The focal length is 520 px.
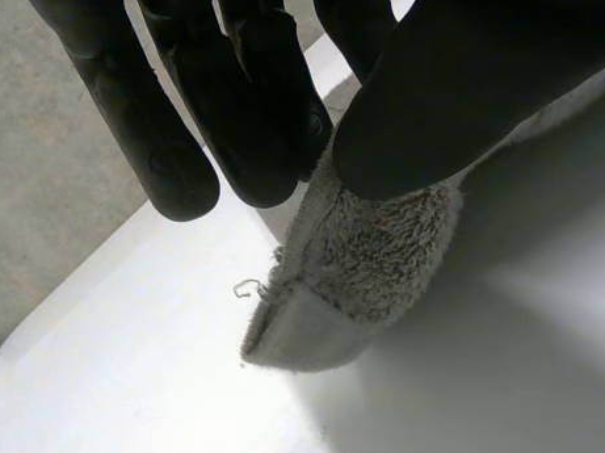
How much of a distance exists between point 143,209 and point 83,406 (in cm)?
35.5

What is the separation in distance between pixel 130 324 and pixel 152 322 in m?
0.038

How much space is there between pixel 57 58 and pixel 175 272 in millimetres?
372

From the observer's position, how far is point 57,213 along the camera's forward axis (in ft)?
2.212

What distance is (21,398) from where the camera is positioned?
1.529ft

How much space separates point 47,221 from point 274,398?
1.820ft

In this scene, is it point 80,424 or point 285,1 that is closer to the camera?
point 80,424

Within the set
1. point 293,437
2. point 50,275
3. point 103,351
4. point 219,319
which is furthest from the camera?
point 50,275

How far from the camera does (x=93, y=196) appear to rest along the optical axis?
2.246 feet

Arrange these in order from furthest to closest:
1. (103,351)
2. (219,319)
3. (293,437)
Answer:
(103,351), (219,319), (293,437)

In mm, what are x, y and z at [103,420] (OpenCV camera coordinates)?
(-122, 119, 323)

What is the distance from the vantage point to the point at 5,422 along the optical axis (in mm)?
452

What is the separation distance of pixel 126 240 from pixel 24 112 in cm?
20.3

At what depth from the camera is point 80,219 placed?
27.03 inches

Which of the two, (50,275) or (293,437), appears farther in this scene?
(50,275)

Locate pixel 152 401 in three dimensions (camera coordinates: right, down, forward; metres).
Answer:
(-0.085, 0.099, 0.297)

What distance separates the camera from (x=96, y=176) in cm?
68.0

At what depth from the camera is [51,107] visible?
2.102ft

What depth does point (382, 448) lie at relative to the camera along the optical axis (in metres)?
0.169

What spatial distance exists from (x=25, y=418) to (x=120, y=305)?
0.365 feet

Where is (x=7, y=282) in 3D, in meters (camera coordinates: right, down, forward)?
(-0.380, 0.072, 0.675)

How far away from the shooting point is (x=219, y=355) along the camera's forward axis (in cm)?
28.4

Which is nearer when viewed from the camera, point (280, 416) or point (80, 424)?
point (280, 416)
